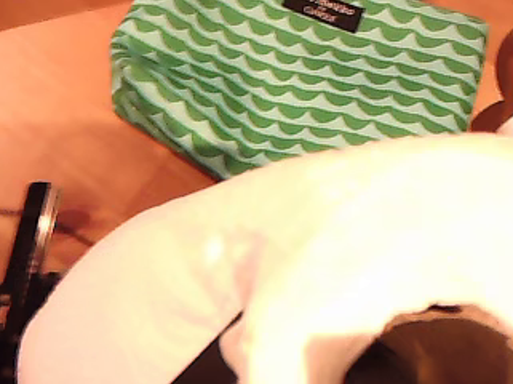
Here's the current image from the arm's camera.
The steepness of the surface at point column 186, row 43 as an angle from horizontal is 20°.
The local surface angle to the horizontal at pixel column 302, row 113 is 22°.
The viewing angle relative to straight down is 13°.
